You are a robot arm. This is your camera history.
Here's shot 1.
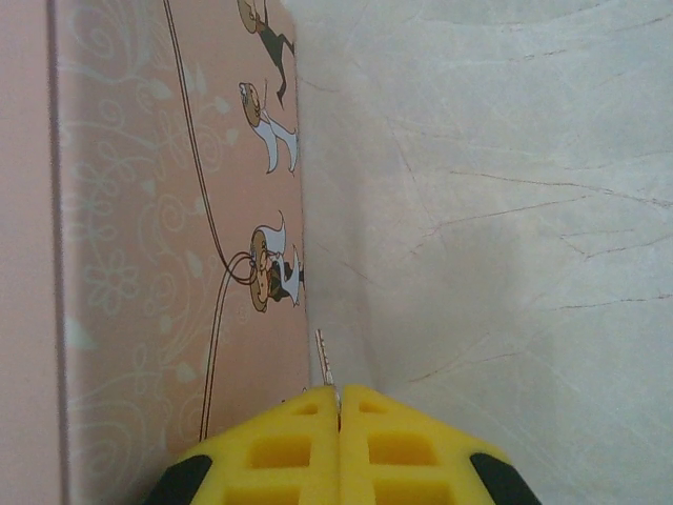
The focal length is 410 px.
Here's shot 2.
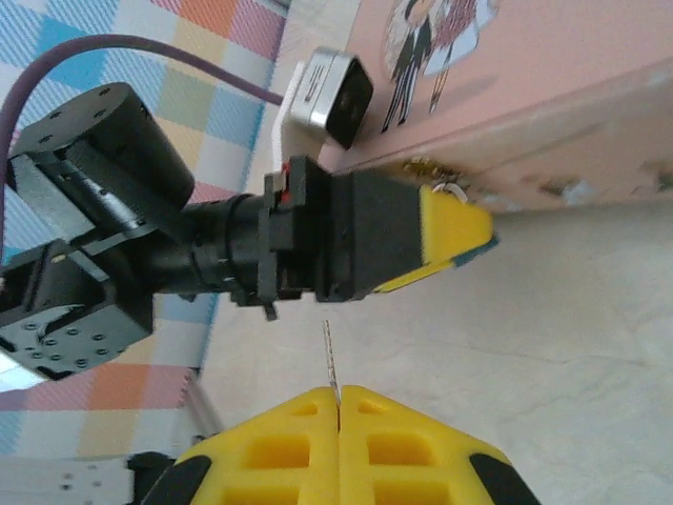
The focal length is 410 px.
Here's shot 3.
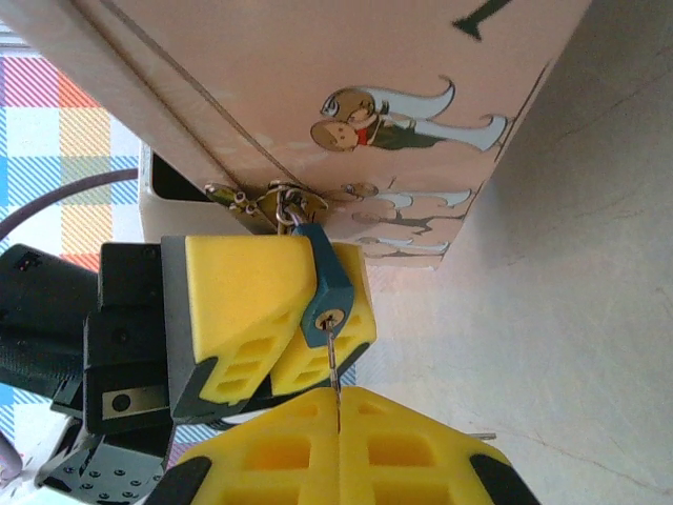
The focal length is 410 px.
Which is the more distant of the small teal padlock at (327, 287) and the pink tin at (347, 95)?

the small teal padlock

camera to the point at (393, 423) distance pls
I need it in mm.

about 73mm

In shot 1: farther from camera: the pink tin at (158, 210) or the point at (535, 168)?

the point at (535, 168)

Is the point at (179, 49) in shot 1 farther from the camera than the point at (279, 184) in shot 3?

no

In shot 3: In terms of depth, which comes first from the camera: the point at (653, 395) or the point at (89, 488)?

the point at (653, 395)

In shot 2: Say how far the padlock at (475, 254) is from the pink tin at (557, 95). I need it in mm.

about 81mm

